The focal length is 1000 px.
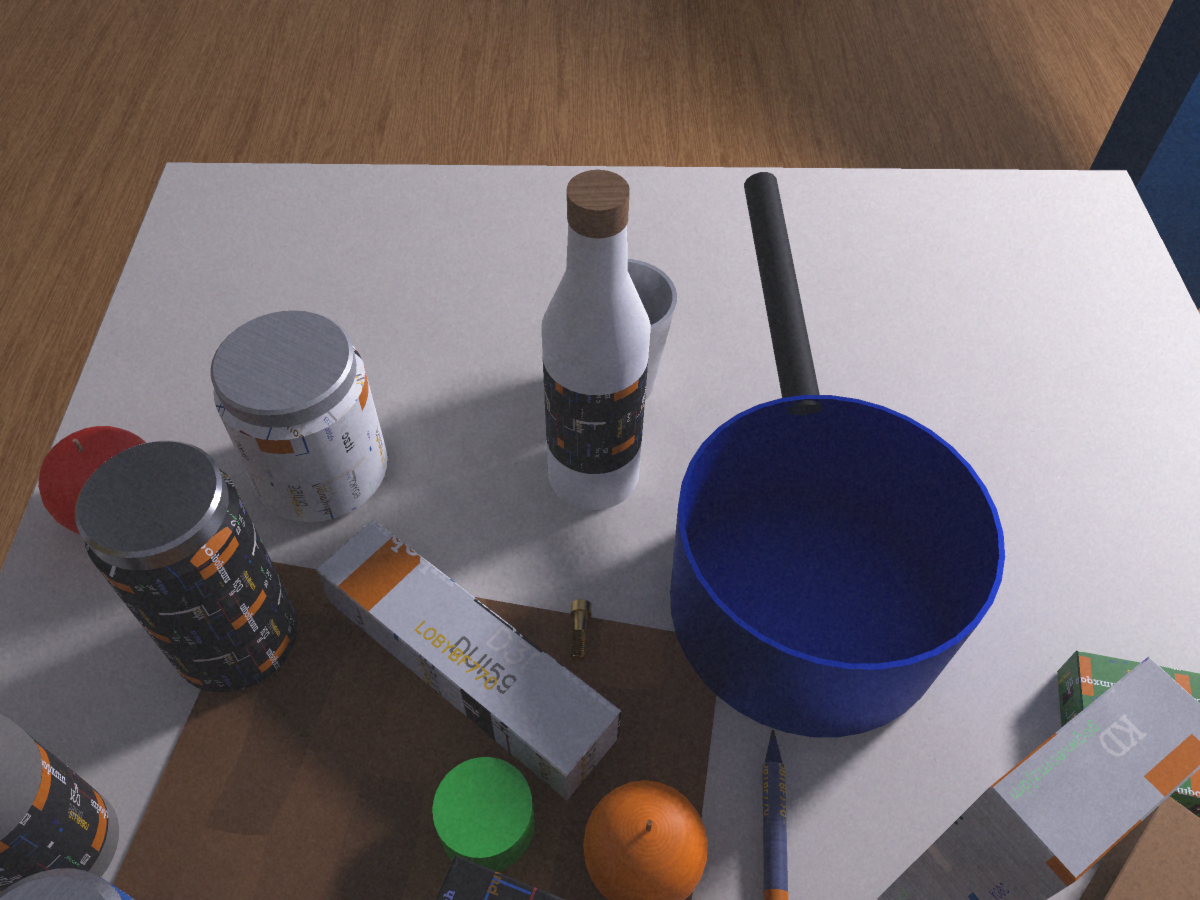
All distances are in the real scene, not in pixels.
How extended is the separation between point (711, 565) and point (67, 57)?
2.27m

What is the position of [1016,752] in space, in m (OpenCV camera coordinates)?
(0.229, 0.167, 0.548)

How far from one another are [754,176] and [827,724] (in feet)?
1.13

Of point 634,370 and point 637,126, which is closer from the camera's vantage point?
point 634,370

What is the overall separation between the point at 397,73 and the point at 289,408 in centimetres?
188.7

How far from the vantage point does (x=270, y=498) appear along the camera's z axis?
61.2 centimetres

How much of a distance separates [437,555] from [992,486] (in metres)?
0.36

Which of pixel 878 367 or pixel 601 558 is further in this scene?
pixel 878 367

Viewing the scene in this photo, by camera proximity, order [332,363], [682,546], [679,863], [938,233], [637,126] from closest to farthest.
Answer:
[679,863] < [682,546] < [332,363] < [938,233] < [637,126]

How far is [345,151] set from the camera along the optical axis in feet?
6.73

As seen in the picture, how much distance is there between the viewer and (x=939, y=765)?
0.54 m

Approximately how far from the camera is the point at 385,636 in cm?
55.7

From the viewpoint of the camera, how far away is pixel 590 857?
18.62 inches

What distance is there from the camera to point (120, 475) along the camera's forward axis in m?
0.47

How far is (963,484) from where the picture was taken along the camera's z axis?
0.55 m

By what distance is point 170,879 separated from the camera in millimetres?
501

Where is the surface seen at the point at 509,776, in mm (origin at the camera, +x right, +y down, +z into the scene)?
(-46, 165, 504)
